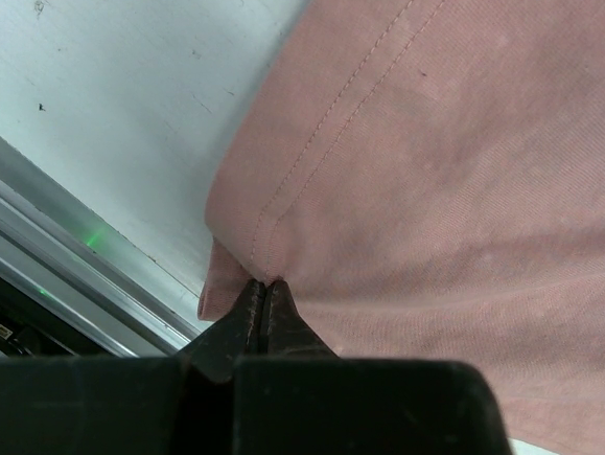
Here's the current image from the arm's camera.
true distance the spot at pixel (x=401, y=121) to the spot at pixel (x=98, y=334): 16 centimetres
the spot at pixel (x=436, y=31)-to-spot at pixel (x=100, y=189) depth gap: 3 centimetres
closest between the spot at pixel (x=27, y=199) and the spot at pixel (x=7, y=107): The spot at pixel (x=7, y=107)
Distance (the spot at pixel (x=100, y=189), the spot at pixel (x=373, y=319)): 10 centimetres
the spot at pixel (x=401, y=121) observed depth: 11 centimetres
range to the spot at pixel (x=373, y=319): 15 centimetres
